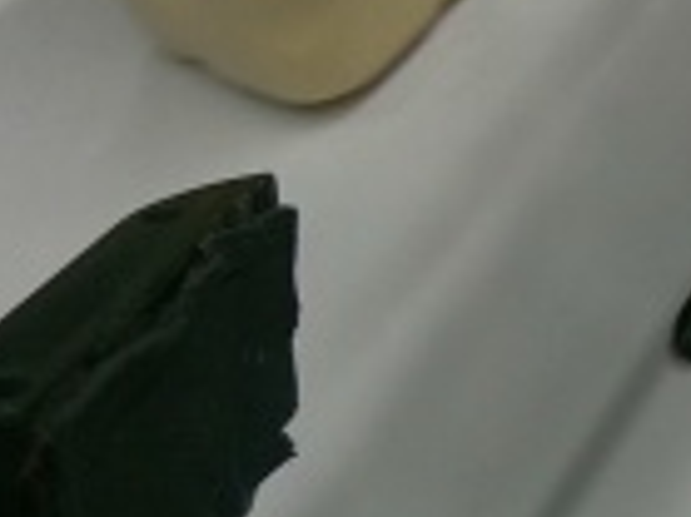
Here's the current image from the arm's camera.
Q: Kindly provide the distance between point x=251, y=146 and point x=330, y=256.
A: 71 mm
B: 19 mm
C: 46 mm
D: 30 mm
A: C: 46 mm
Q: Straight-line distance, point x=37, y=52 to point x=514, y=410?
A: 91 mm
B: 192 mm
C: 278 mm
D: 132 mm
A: B: 192 mm
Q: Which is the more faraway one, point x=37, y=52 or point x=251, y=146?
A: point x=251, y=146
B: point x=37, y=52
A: B: point x=37, y=52
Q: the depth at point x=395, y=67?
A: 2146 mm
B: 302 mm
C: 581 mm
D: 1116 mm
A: B: 302 mm
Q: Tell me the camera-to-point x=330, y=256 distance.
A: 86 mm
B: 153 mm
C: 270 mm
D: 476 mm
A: C: 270 mm
